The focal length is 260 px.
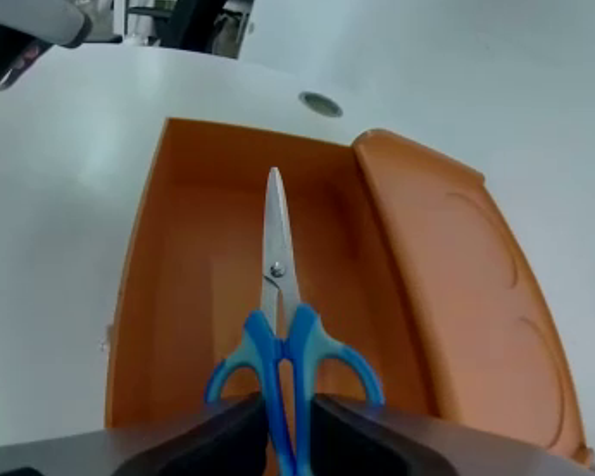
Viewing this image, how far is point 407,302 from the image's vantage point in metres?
0.130

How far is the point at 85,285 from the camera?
13.3cm

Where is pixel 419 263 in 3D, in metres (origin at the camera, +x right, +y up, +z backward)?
(0.069, -0.013, -0.140)

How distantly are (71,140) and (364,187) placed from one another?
264 mm

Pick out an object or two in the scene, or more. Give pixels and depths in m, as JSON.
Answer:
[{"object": "open orange container", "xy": [183, 269], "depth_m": 0.158}]

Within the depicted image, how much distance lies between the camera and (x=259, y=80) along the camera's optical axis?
1.217 ft

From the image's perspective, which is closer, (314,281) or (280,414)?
(280,414)

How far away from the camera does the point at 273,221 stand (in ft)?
0.431

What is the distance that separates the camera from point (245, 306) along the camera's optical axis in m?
0.157

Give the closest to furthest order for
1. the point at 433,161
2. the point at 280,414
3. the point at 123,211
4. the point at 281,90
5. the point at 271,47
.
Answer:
the point at 280,414, the point at 123,211, the point at 433,161, the point at 281,90, the point at 271,47

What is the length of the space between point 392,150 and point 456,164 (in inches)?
2.69

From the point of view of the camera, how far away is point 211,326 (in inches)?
5.65

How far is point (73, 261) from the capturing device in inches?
5.42

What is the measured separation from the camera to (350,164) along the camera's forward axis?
0.642 feet

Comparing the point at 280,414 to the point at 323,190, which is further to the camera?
the point at 323,190

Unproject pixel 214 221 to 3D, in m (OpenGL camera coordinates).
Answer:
(-0.060, 0.013, -0.185)

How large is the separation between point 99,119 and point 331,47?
1.905 ft

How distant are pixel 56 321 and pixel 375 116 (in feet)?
1.512
